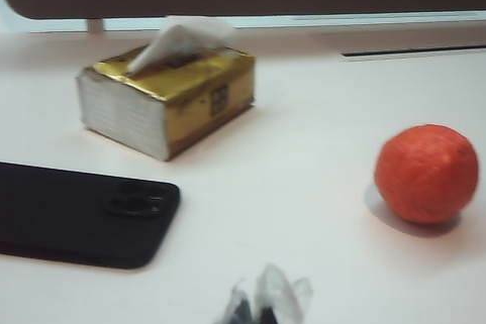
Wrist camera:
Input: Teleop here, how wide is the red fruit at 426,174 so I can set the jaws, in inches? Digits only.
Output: 2.8
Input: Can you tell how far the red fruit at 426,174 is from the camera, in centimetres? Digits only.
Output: 30.9
